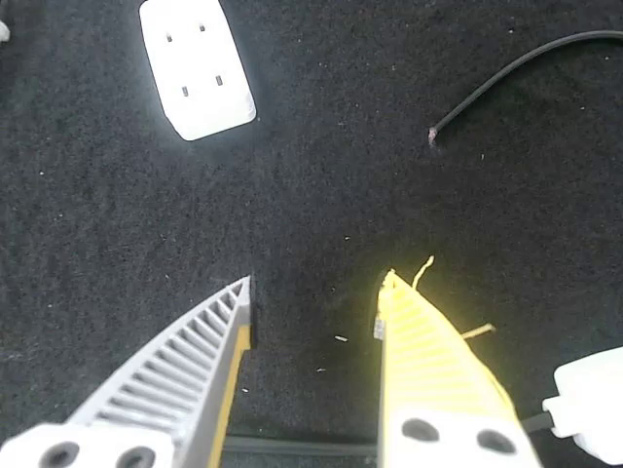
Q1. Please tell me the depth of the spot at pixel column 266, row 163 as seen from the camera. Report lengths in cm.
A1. 16.5 centimeters

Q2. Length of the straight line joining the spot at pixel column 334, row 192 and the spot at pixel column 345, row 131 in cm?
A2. 2.5 centimeters

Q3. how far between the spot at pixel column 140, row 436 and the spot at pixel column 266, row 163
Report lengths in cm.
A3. 11.1 centimeters

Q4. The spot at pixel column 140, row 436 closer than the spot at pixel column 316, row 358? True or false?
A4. True

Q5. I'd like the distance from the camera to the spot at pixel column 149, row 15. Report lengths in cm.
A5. 15.7 centimeters

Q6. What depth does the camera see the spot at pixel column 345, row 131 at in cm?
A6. 16.9 centimeters

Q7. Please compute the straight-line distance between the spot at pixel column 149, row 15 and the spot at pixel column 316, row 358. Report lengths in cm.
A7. 13.3 centimeters

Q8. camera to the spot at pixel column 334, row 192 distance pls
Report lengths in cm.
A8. 16.4 centimeters

